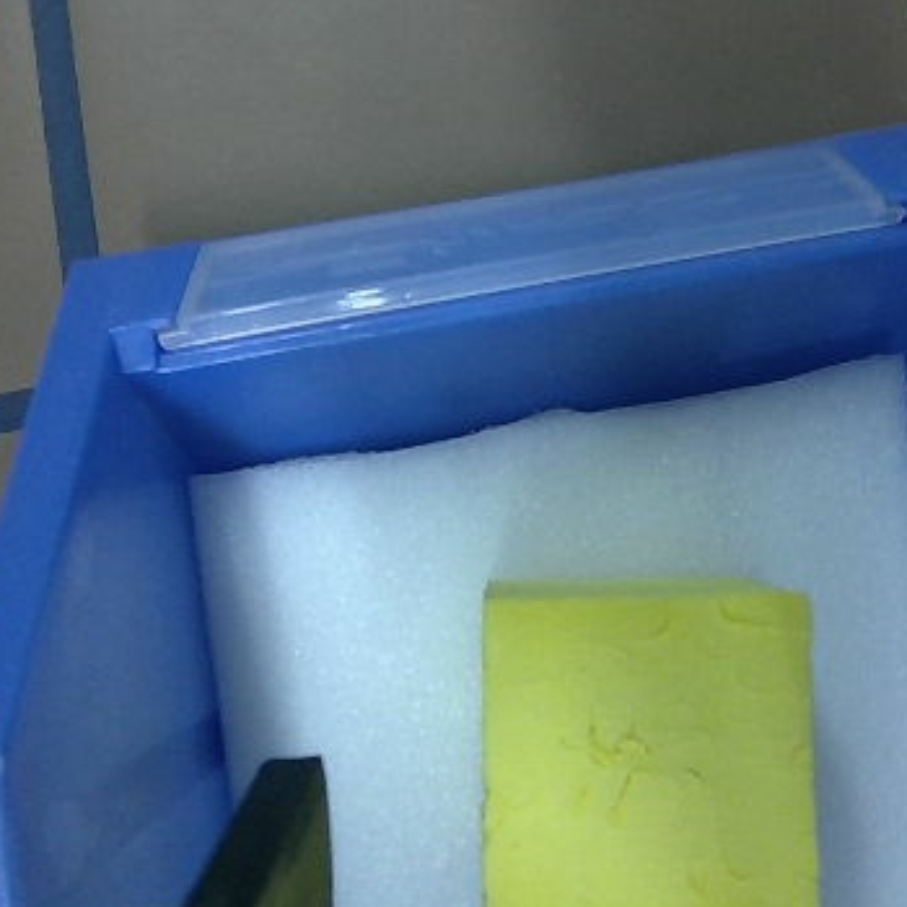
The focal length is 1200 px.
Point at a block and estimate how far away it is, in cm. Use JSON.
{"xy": [651, 763], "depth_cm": 21.1}
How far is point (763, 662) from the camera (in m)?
0.21
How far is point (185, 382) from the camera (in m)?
0.24
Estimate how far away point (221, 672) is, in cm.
26.3
